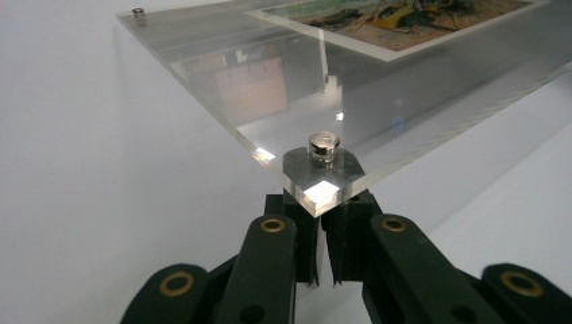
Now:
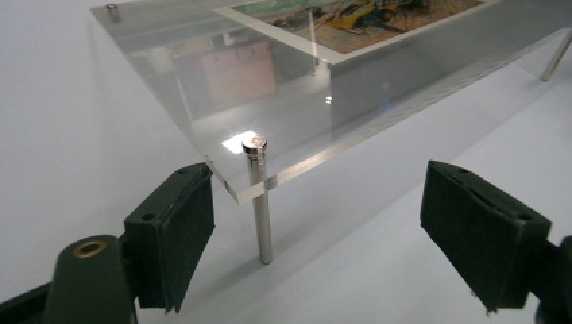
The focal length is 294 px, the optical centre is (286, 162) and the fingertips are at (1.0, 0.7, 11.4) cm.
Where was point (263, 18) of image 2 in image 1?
[298, 19]
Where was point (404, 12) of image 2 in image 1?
[447, 13]
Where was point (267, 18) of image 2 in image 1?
[302, 19]
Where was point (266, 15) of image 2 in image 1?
[300, 17]
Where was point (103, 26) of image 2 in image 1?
[132, 31]
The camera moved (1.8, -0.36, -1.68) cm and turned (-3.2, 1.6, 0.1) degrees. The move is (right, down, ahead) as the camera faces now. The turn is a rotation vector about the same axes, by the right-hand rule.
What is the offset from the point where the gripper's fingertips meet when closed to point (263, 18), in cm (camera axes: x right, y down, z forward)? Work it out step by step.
In image 1: (298, 19)
Lens distortion: small
Corrected for the turn = (298, 19) rotated by (3.2, -1.6, -0.1) degrees = (290, -2)
Shift in x = 290 − 263 = 27 px
Pixels from centre = 290 − 286 = 4 px
Depth = (focal length × move right − pixels from centre × move ahead) ÷ shift = (294 × 1.8 − 4 × (-1.68)) ÷ 27 = (529.2 − (-6.72)) ÷ 27 = 535.92 ÷ 27 = 19.8 cm
Right of the camera = (x − centre x) × depth ÷ focal length = (263 − 286) × 19.8 ÷ 294 = -1.5 cm
Down from the camera = (y − centre y) × depth ÷ focal length = (18 − 162) × 19.8 ÷ 294 = -9.7 cm
Offset = (right, down, depth) − fingertips = (-1.5, -9.7, 19.8) − (1.0, 0.7, 11.4) = (-2.5, -10.4, 8.4) cm
Would the fingertips close on that exact spot? no
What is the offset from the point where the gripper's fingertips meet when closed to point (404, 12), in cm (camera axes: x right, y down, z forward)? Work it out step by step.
In image 1: (447, 13)
Lens distortion: small
Corrected for the turn = (447, 13) rotated by (3.2, -1.6, -0.1) degrees = (441, -6)
Shift in x = 441 − 404 = 37 px
Pixels from centre = 441 − 286 = 155 px
Depth = (focal length × move right − pixels from centre × move ahead) ÷ shift = (294 × 1.8 − 155 × (-1.68)) ÷ 37 = (529.2 − (-260.4)) ÷ 37 = 789.6 ÷ 37 = 21.3 cm
Right of the camera = (x − centre x) × depth ÷ focal length = (404 − 286) × 21.3 ÷ 294 = 8.5 cm
Down from the camera = (y − centre y) × depth ÷ focal length = (12 − 162) × 21.3 ÷ 294 = -10.9 cm
Offset = (right, down, depth) − fingertips = (8.5, -10.9, 21.3) − (1.0, 0.7, 11.4) = (7.5, -11.6, 9.9) cm
Would the fingertips close on that exact spot? no
